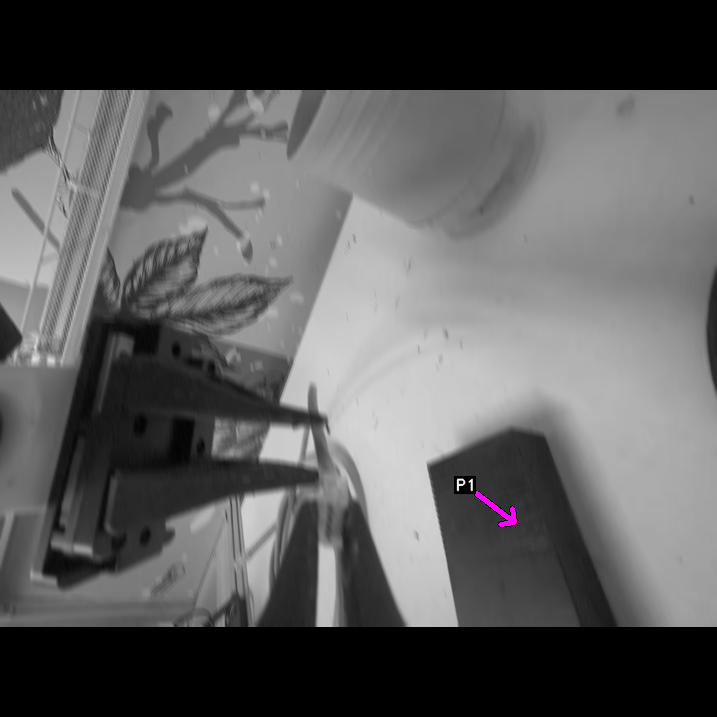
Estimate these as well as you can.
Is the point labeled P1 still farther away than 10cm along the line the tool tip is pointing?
no
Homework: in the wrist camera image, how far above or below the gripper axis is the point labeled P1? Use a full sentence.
Seen from the wrist camera, the point labeled P1 sits off the gripper axis vertically, at 6.3cm down.
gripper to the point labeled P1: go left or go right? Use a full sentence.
Aligning the TCP with the point labeled P1 requires a shift to the right.
